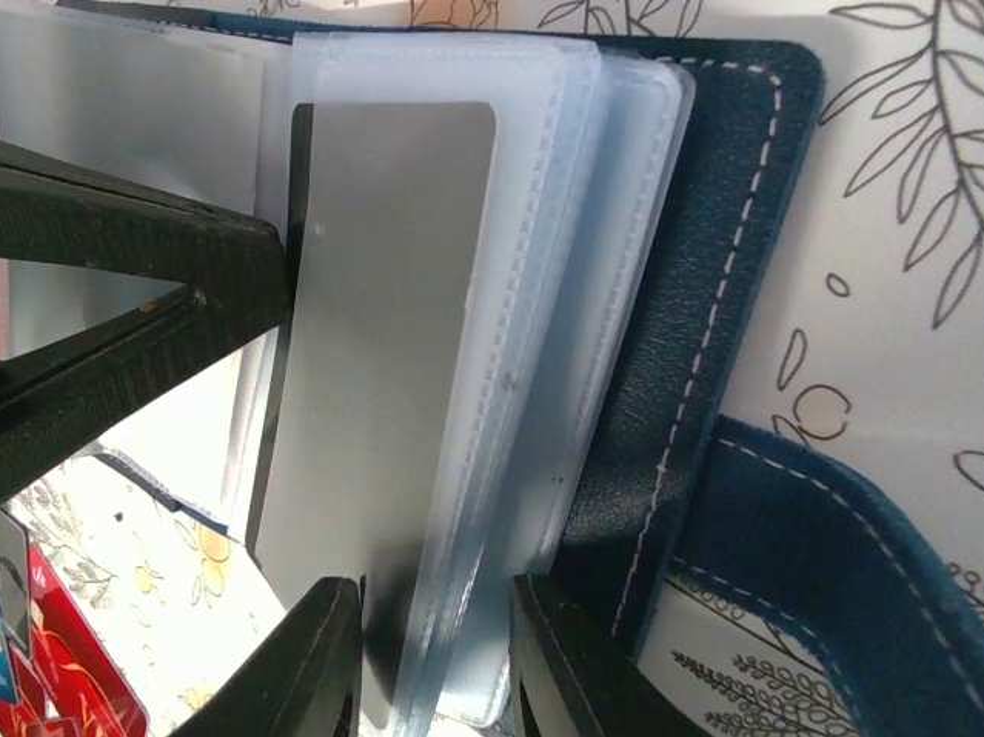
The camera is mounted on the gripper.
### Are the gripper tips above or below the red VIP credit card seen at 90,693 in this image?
The gripper tips appear above the red VIP credit card seen at 90,693 in the image.

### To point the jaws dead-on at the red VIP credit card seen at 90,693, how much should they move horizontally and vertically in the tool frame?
It's 11.6 cm to the left and 11.5 cm down.

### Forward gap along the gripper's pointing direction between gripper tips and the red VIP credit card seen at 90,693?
About 7.5 cm along the axis.

